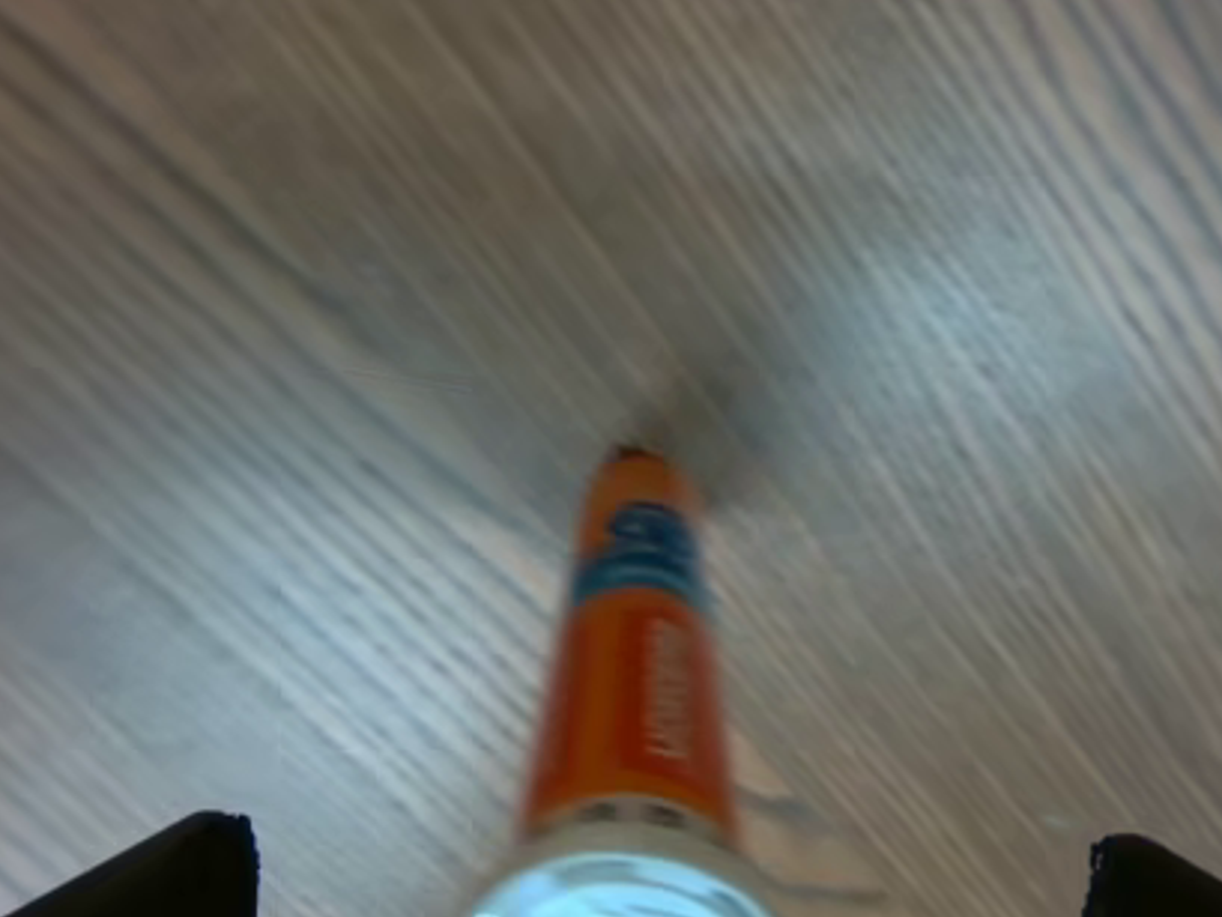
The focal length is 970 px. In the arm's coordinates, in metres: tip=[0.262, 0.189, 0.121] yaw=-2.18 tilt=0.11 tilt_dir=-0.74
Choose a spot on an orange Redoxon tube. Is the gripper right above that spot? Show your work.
Orange Redoxon tube: at (634, 766)
Where the gripper would land: (657, 868)
Error right in the image ≈ -0.002 m
Error up in the image ≈ 0.003 m
Image right, in the arm's axes = (cos(yaw), sin(yaw)) = (cos(-2.18), sin(-2.18)) = (-0.572, -0.820)
Image up, in the arm's axes = (-sin(yaw), cos(yaw)) = (0.820, -0.572)
Move = error right * image right + error up * image up = -0.002 * (-0.572, -0.820) + 0.003 * (0.820, -0.572) = (0.004, 0.000) m
New position = tip + move = (0.262, 0.189) + (0.004, 0.000) = (0.266, 0.189) m
Length of the move = sqrt(0.004^2 + 0.000^2) = 0.004 m
Lined up (within 0.02 m)? 0.004 < 0.02, so yes
